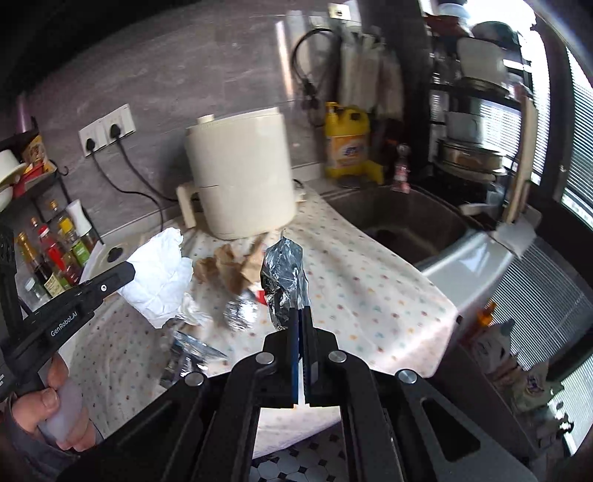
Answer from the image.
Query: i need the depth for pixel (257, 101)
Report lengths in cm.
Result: 52.5 centimeters
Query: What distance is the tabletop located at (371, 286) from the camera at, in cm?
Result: 33.2 centimeters
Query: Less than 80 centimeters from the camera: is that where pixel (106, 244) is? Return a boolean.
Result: true
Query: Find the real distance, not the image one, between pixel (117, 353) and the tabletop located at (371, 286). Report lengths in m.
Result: 0.444 meters
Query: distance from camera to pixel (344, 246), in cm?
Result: 41.6 centimeters
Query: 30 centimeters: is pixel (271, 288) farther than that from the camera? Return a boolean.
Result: false
